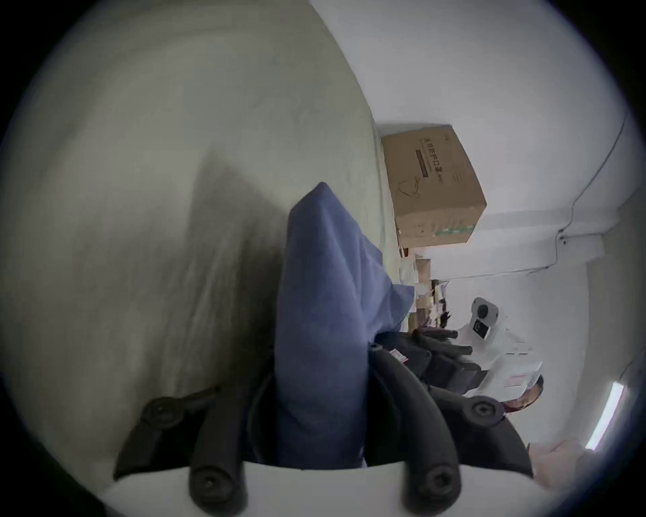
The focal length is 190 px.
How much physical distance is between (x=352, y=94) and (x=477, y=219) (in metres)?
0.881

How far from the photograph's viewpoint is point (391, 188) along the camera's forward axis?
919 mm

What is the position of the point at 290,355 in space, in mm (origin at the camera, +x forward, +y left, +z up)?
(71, 13, -39)

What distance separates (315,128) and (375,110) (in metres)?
1.008

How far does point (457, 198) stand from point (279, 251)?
96.2 cm

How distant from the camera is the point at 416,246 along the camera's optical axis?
1.242 m

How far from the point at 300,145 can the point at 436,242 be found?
4.137 ft

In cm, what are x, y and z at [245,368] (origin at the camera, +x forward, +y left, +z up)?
(8.4, 4.0, -5.6)

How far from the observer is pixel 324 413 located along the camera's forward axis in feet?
0.204

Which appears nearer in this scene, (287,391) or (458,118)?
(287,391)

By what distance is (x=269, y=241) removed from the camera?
11.0 cm

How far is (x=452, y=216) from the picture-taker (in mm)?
816

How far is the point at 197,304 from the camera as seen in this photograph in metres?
0.067

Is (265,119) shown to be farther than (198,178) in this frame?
Yes

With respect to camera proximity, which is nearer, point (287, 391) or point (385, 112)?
point (287, 391)

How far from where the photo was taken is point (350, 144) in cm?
29.1

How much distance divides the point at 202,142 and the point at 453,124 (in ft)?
4.528

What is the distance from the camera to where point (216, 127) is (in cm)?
7.3

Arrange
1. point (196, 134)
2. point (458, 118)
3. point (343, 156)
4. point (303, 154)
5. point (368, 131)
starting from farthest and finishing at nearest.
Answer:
1. point (458, 118)
2. point (368, 131)
3. point (343, 156)
4. point (303, 154)
5. point (196, 134)

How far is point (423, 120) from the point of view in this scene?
85.0 cm

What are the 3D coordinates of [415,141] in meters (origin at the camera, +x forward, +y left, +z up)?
(0.922, -0.553, 0.704)

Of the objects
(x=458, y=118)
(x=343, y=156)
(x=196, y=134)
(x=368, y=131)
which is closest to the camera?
(x=196, y=134)
